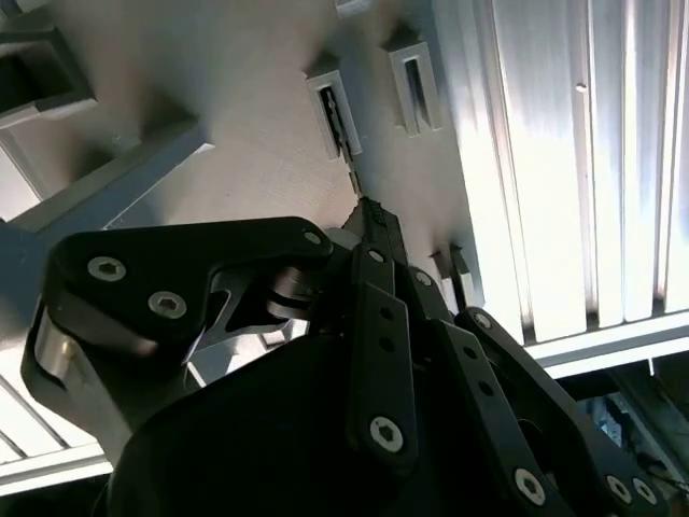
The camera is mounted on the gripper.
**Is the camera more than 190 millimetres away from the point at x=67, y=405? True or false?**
false

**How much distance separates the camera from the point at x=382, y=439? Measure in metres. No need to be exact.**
0.06 metres

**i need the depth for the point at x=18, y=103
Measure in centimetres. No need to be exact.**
18 centimetres

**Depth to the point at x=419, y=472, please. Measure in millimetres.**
69 millimetres

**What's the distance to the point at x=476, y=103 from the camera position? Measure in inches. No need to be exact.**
8 inches

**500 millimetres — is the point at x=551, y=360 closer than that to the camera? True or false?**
true

